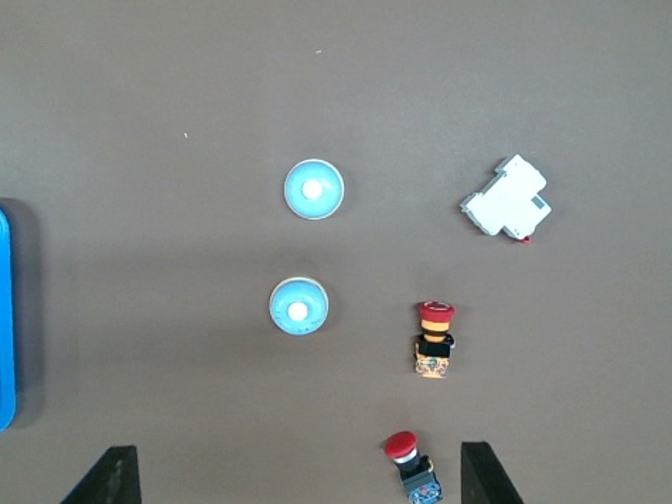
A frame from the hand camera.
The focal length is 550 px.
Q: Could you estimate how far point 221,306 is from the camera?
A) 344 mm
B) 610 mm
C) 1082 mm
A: B
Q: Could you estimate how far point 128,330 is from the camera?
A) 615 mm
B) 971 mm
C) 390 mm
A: A
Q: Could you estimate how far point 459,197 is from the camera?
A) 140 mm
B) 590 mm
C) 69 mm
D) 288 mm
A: B
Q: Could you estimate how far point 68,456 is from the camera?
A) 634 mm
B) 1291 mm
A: A
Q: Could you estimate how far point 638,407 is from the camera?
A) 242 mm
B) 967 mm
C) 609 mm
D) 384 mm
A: C
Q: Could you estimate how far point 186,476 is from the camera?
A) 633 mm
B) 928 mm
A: A
